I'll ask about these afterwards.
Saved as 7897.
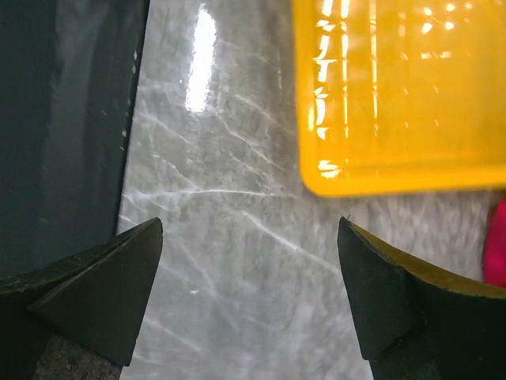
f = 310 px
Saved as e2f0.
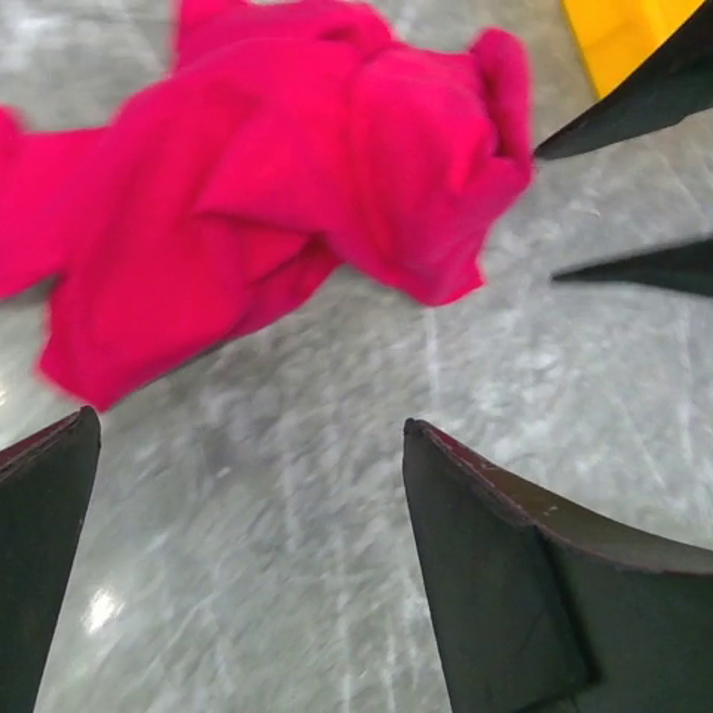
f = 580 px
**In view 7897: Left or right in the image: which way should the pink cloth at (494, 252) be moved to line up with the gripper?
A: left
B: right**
A: left

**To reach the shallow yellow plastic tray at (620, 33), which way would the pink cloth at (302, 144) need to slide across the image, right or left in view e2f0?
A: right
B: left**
A: right

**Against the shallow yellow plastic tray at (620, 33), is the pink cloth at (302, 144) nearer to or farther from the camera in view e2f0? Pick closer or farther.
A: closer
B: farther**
A: closer

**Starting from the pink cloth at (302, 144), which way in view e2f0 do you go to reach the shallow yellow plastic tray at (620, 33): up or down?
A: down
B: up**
B: up

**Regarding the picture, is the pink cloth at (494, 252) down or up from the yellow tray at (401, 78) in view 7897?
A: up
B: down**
B: down

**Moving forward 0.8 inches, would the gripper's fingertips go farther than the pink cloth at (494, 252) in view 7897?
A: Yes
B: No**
B: No

